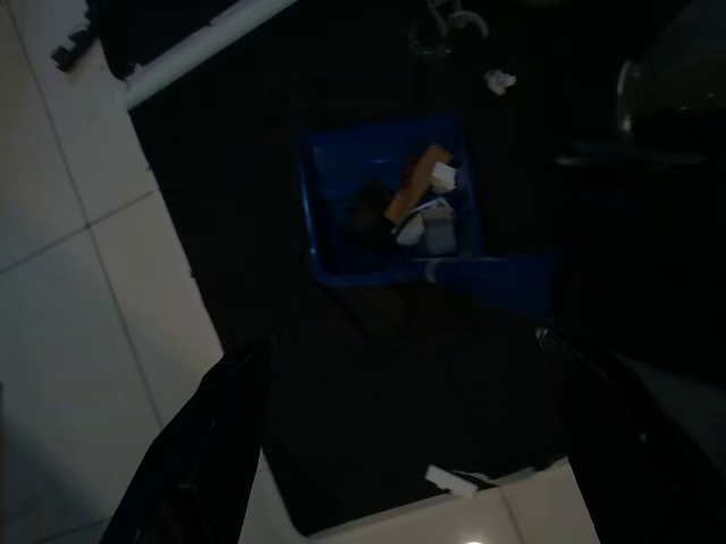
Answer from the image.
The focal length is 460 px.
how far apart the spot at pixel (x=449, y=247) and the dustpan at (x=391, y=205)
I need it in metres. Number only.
0.112
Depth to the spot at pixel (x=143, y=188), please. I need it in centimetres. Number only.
86.1
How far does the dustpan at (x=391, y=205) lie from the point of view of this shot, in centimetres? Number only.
72.0
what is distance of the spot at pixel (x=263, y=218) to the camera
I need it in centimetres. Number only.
80.0
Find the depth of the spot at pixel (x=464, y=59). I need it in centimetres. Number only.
72.0
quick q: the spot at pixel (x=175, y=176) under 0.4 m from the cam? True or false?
False
